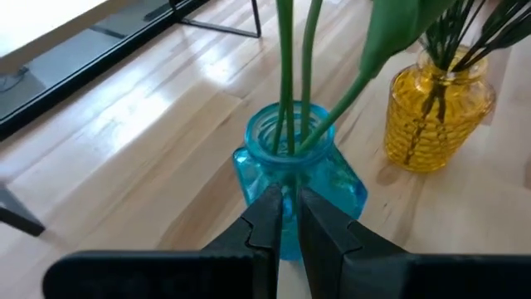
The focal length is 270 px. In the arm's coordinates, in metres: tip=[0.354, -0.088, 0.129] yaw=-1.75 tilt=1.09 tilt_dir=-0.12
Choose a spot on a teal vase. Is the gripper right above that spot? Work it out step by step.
Teal vase: pixel (295, 179)
Where the gripper would land: (299, 288)
Error right in the picture ~ 0.002 m
Error up in the picture ~ 0.021 m
Picture right, in the arm's axes = (cos(yaw), sin(yaw)) = (cos(-1.75), sin(-1.75)) = (-0.178, -0.984)
Picture up, in the arm's axes = (-sin(yaw), cos(yaw)) = (0.984, -0.178)
Move = error right * picture right + error up * picture up = 0.002 * (-0.178, -0.984) + 0.021 * (0.984, -0.178) = (0.020, -0.006) m
Target = tip + move = (0.354, -0.088) + (0.020, -0.006) = (0.374, -0.094) m
Distance to move = sqrt(0.020**2 + (-0.006)**2) = 0.021 m
Lined up (within 0.02 m)? 0.021 >= 0.02, so no
